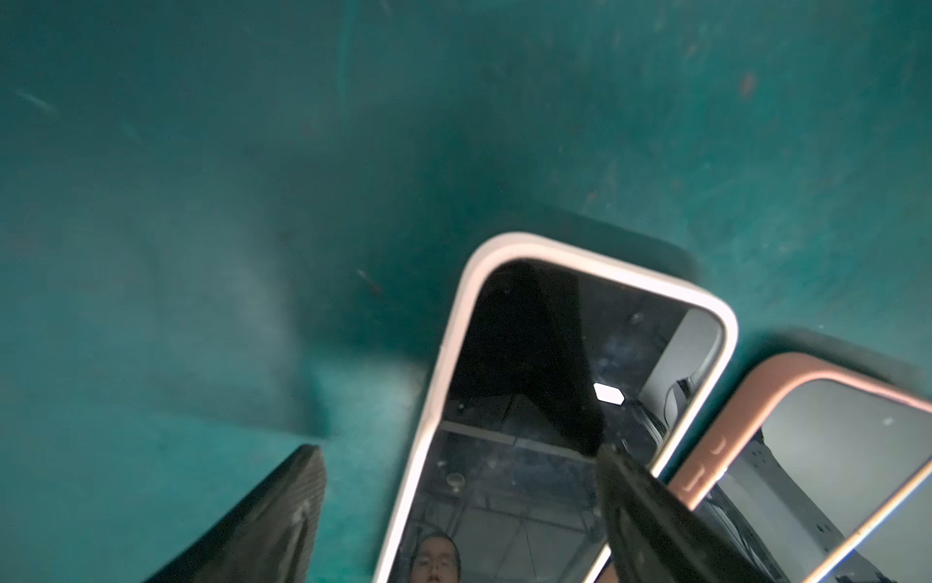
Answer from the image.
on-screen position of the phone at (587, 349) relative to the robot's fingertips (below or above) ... Above.
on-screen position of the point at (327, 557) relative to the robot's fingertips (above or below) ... Below.
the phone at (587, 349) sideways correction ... Right 3.7 cm.
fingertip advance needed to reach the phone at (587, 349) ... 1.5 cm.
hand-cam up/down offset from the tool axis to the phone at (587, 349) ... Up 2.9 cm.
